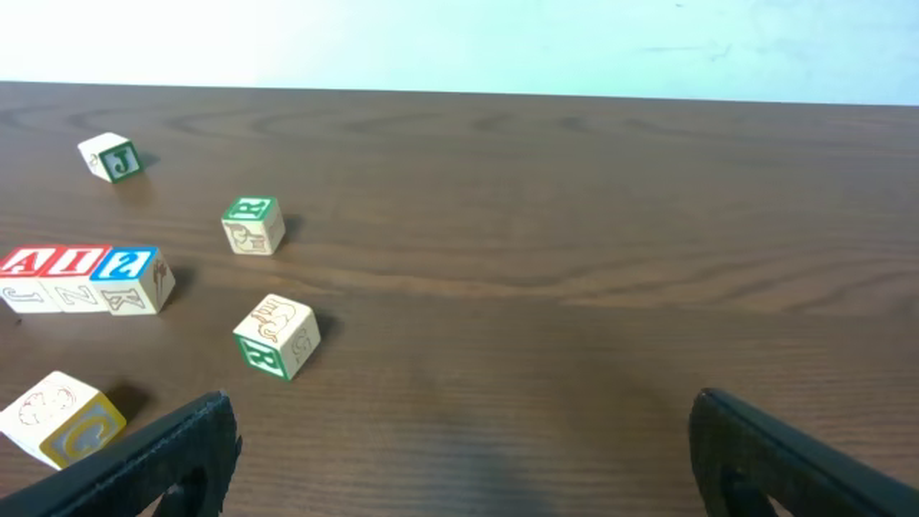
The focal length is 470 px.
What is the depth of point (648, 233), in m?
0.35
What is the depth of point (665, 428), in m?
0.23
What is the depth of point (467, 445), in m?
0.23
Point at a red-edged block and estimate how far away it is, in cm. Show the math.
Position in the image: (72, 266)
Opposite edges: (72, 310), (76, 245)
Size in pixels = sqrt((76 - 72)^2 + (310 - 245)^2) = 65 px
Actual size ≈ 4.0 cm
Depth = focal length * actual size / size in pixels = 470 * 4.0 / 65 = 28.9 cm
